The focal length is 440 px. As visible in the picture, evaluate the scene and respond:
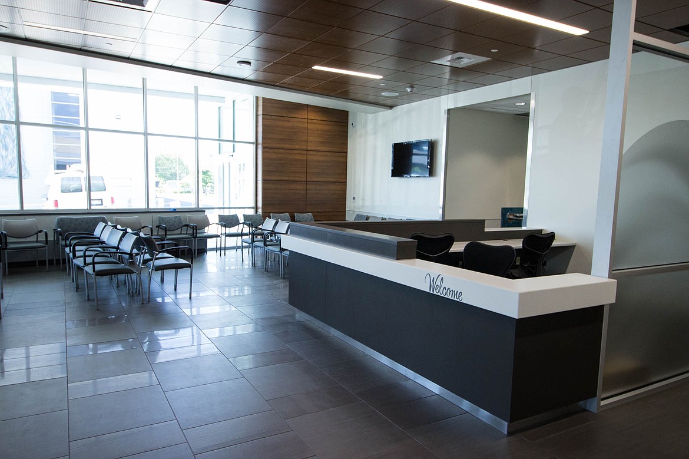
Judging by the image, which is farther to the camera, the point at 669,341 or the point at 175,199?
the point at 175,199

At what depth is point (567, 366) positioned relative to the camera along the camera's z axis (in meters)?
2.88

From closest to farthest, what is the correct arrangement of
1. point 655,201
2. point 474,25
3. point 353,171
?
point 655,201 → point 474,25 → point 353,171

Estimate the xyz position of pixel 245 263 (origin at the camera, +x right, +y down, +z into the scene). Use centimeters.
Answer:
(-193, 66, 866)

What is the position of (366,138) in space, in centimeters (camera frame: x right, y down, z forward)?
(53, -220, 1070)

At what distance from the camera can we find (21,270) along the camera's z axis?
7645 millimetres

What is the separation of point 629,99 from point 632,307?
1.51 m

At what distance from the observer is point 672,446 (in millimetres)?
2604

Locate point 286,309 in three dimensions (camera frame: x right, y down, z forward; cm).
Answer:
(-71, 97, 539)

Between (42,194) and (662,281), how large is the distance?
974 cm

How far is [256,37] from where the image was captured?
18.1 feet

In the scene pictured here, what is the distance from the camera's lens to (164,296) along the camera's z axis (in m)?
5.93

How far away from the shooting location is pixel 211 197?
415 inches

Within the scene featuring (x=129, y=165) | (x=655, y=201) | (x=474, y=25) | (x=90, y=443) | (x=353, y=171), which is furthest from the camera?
(x=353, y=171)

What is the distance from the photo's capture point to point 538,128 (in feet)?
22.2

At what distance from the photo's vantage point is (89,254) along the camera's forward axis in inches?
239

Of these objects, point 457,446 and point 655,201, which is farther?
point 655,201

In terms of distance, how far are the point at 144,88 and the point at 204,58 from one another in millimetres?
3692

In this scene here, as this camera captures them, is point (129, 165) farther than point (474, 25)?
Yes

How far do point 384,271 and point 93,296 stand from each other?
4.43m

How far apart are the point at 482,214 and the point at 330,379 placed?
6395 millimetres

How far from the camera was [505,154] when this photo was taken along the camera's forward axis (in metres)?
9.26

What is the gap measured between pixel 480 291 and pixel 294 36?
13.5 ft
